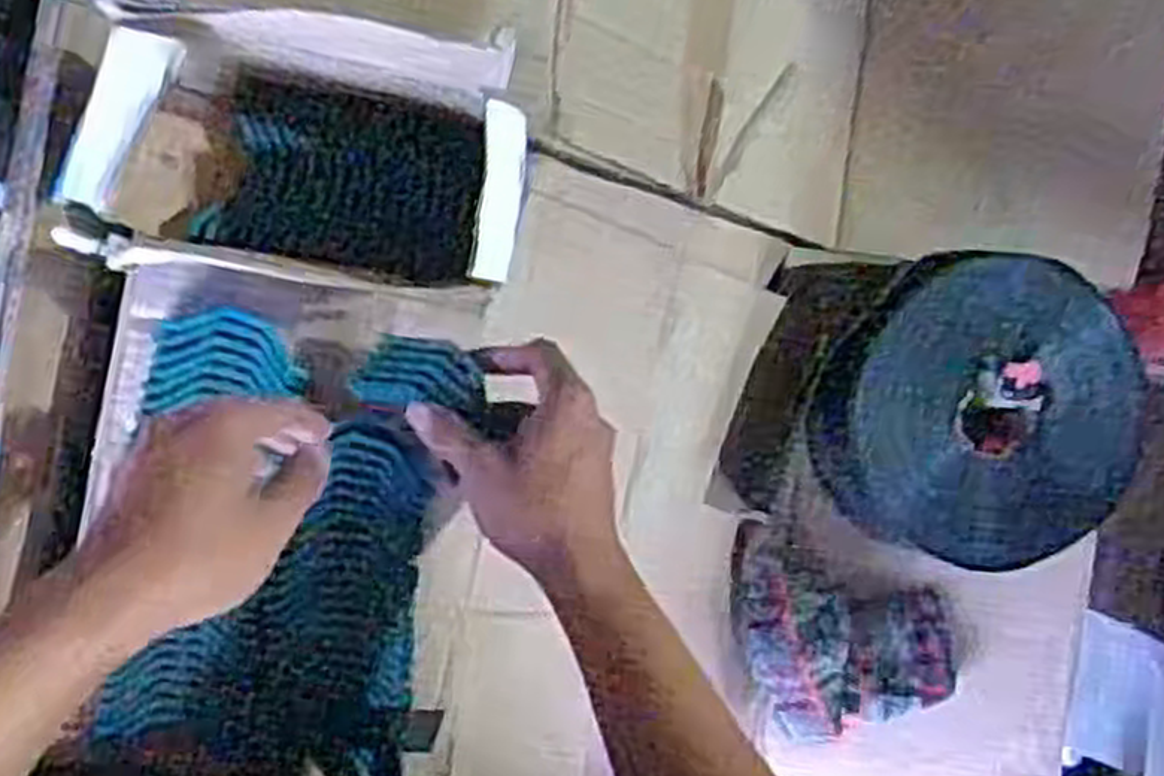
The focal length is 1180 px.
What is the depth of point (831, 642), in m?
0.867
